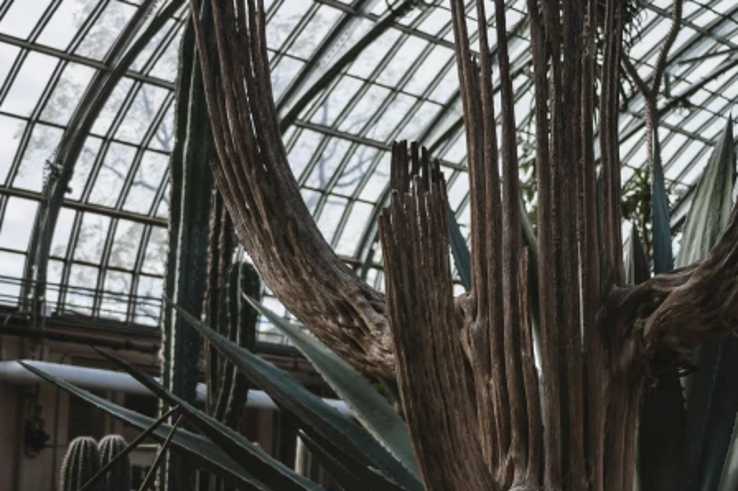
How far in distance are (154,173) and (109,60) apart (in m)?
2.20

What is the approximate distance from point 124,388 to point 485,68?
48.4 ft

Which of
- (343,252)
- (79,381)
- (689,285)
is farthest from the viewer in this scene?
(343,252)

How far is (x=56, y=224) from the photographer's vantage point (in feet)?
58.7

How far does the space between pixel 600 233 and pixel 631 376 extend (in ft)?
0.84

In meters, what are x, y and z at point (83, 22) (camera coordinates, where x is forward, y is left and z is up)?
(16.40, 3.44, 2.69)

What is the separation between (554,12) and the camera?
2.01 metres

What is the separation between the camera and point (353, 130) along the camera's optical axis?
64.3ft

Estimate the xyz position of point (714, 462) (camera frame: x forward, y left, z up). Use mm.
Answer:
(2247, -575, -361)

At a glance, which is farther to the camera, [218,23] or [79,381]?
[79,381]

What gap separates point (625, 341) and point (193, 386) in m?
3.04

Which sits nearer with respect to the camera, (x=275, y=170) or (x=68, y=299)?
(x=275, y=170)

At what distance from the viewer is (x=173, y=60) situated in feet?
58.2

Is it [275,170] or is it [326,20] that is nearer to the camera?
[275,170]

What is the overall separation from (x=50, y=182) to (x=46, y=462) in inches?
140

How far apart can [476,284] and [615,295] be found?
0.20 metres

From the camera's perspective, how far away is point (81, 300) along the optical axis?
726 inches

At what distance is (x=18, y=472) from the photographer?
16.2 m

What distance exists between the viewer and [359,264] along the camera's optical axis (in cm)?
2111

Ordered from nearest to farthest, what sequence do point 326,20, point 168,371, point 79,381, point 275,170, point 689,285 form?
point 689,285
point 275,170
point 168,371
point 79,381
point 326,20

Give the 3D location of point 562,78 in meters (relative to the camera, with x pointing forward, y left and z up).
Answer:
(1.97, -0.28, 0.24)

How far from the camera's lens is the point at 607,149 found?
203 centimetres

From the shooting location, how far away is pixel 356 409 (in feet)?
8.02
